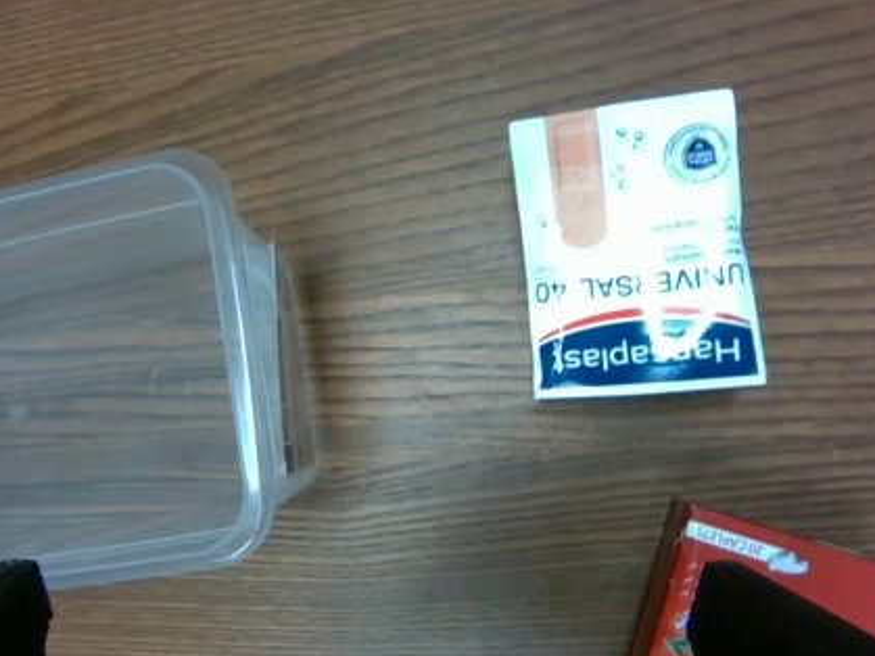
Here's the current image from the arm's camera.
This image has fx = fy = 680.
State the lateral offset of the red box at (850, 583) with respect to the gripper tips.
Right 0.164 m

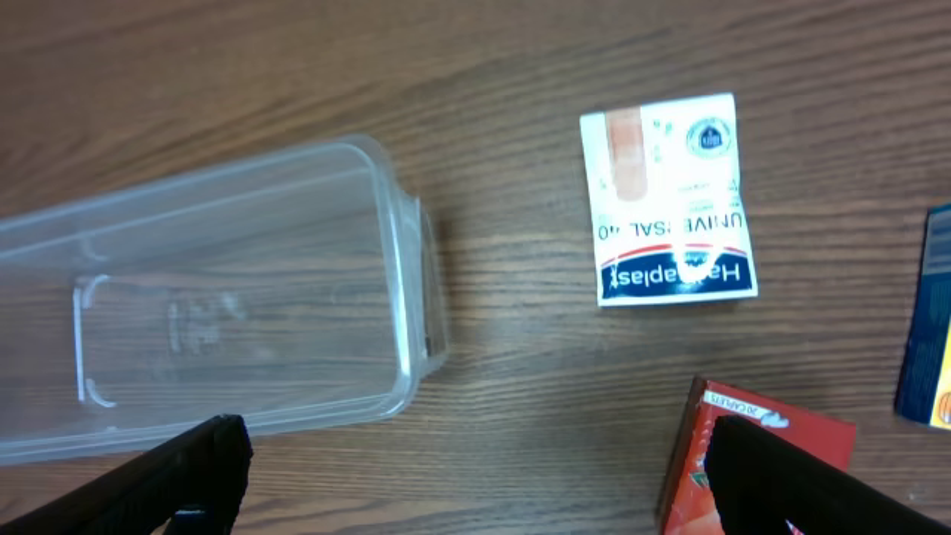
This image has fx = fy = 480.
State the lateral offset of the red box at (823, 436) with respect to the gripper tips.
Right 0.170 m

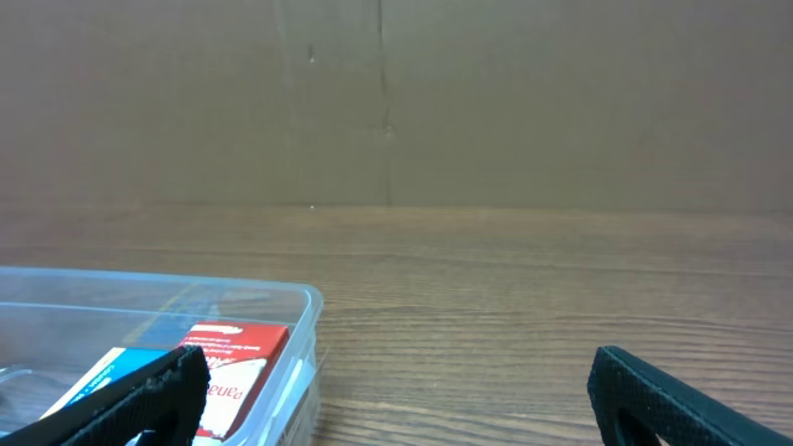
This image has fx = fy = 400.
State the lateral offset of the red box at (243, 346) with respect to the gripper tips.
Left 0.097 m

